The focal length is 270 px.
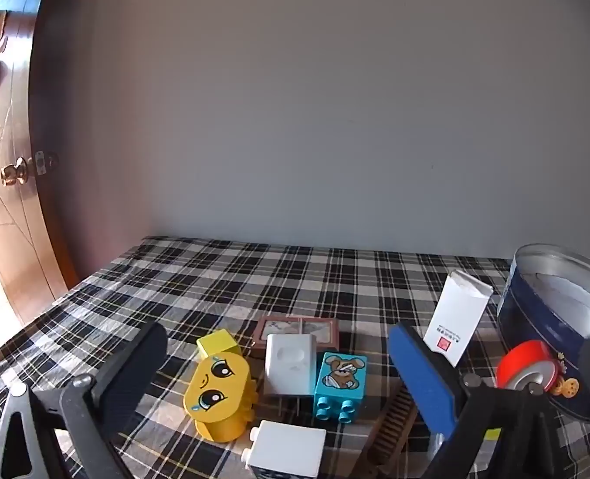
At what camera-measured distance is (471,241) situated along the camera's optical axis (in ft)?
1.23

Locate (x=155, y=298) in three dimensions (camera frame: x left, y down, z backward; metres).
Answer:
(0.174, 0.073, -0.295)

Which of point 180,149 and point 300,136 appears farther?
point 180,149

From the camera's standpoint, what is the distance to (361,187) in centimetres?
38.6

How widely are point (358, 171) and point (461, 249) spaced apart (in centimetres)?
21.5

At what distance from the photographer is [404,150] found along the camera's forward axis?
1.155 ft

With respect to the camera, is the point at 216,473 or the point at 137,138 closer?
the point at 216,473

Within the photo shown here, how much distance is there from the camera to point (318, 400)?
150 millimetres

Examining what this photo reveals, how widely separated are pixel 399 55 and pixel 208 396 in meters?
0.45

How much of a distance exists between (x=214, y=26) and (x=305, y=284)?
0.43 metres

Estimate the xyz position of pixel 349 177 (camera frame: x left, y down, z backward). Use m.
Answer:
(-0.082, -0.093, -0.384)

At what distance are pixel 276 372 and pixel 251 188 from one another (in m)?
0.31

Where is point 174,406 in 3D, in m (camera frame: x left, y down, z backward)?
(0.090, 0.128, -0.159)

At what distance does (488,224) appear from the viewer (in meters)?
0.36

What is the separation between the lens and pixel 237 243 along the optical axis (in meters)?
0.45

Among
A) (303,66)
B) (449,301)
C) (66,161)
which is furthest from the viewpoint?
(66,161)

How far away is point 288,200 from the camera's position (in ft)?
1.37

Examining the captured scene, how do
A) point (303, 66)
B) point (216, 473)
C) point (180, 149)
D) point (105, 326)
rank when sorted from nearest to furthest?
point (216, 473), point (105, 326), point (303, 66), point (180, 149)

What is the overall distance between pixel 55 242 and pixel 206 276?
17.28 inches

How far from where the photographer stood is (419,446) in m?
0.12

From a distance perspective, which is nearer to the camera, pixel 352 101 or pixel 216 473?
pixel 216 473

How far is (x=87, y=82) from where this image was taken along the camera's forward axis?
1.290ft

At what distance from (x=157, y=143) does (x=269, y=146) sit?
0.714 feet
